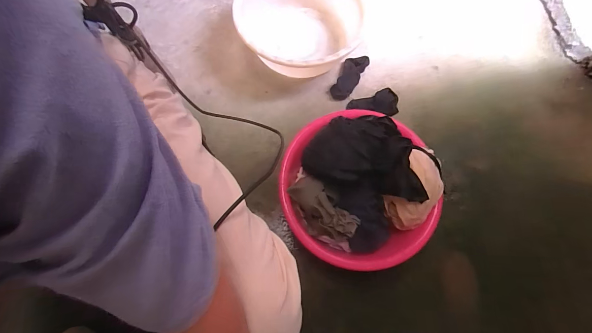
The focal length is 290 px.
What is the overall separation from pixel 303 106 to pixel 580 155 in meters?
0.775

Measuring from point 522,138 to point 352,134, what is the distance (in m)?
0.591

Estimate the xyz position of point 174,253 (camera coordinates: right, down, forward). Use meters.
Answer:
(-0.072, 0.052, 0.173)

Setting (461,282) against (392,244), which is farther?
(461,282)

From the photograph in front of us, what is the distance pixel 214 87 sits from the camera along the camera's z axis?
2.770ft

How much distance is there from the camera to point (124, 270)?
0.496 ft

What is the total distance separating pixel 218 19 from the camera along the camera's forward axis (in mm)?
911

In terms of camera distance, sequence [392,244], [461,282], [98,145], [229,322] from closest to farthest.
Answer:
[98,145], [229,322], [392,244], [461,282]

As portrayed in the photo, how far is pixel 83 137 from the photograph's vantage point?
0.349 feet

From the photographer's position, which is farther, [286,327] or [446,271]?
[446,271]

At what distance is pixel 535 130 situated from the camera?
0.826 metres

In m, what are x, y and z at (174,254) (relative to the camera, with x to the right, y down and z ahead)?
(-0.072, 0.052, 0.174)

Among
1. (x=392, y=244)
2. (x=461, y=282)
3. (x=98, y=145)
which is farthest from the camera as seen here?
(x=461, y=282)

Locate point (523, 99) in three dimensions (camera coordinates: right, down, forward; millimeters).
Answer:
(667, -196, 859)

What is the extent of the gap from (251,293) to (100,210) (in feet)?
0.646

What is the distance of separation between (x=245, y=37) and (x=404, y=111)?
48.7 cm

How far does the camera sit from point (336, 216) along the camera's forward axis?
1.942 ft

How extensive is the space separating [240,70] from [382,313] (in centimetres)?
74.6

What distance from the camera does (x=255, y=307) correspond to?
0.280 m

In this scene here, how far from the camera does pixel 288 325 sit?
0.292 m

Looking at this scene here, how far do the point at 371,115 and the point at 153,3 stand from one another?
2.585ft

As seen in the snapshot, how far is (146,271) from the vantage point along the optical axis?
161mm

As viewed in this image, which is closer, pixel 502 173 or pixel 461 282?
pixel 461 282
